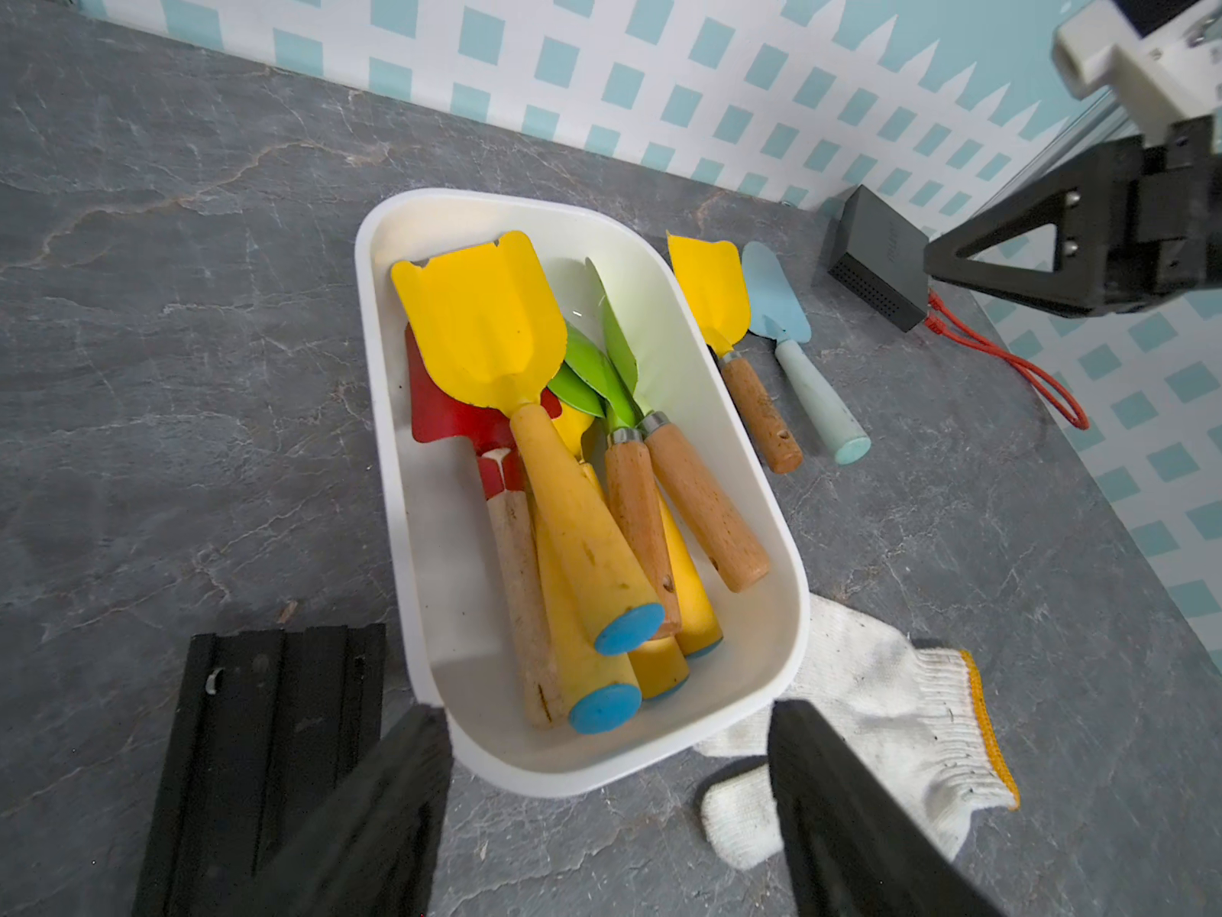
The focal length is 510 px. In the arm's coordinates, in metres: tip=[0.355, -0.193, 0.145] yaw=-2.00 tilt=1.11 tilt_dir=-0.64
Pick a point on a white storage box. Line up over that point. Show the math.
White storage box: pixel (450, 587)
Where the gripper would land: (512, 763)
Gap right in the picture: about -0.018 m
Gap up in the picture: about 0.066 m
Picture right, in the arm's axes = (cos(yaw), sin(yaw)) = (cos(-2.00), sin(-2.00)) = (-0.416, -0.909)
Picture up, in the arm's axes = (-sin(yaw), cos(yaw)) = (0.909, -0.416)
Move = gap right * picture right + gap up * picture up = -0.018 * (-0.416, -0.909) + 0.066 * (0.909, -0.416) = (0.067, -0.011) m
New position = tip + move = (0.355, -0.193) + (0.067, -0.011) = (0.422, -0.204) m
Length of the move = sqrt(0.067^2 + (-0.011)^2) = 0.068 m
Lined up before the move (within 0.02 m)? 0.068 >= 0.02, so no
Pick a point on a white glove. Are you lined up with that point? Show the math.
White glove: pixel (897, 698)
Where the gripper would land: (512, 763)
Gap right in the picture: about 0.227 m
Gap up in the picture: about 0.037 m
Picture right, in the arm's axes = (cos(yaw), sin(yaw)) = (cos(-2.00), sin(-2.00)) = (-0.416, -0.909)
Picture up, in the arm's axes = (-sin(yaw), cos(yaw)) = (0.909, -0.416)
Move = gap right * picture right + gap up * picture up = 0.227 * (-0.416, -0.909) + 0.037 * (0.909, -0.416) = (-0.061, -0.222) m
New position = tip + move = (0.355, -0.193) + (-0.061, -0.222) = (0.294, -0.415) m
Length of the move = sqrt((-0.061)^2 + (-0.222)^2) = 0.230 m
Lined up (within 0.02 m)? 0.230 >= 0.02, so no
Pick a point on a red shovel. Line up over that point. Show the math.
Red shovel: pixel (444, 418)
Where the gripper would land: (512, 763)
Gap right in the picture: about -0.035 m
Gap up in the picture: about 0.127 m
Picture right, in the arm's axes = (cos(yaw), sin(yaw)) = (cos(-2.00), sin(-2.00)) = (-0.416, -0.909)
Picture up, in the arm's axes = (-sin(yaw), cos(yaw)) = (0.909, -0.416)
Move = gap right * picture right + gap up * picture up = -0.035 * (-0.416, -0.909) + 0.127 * (0.909, -0.416) = (0.130, -0.021) m
New position = tip + move = (0.355, -0.193) + (0.130, -0.021) = (0.485, -0.214) m
Length of the move = sqrt(0.130^2 + (-0.021)^2) = 0.132 m
Lined up before the move (within 0.02 m)? 0.132 >= 0.02, so no
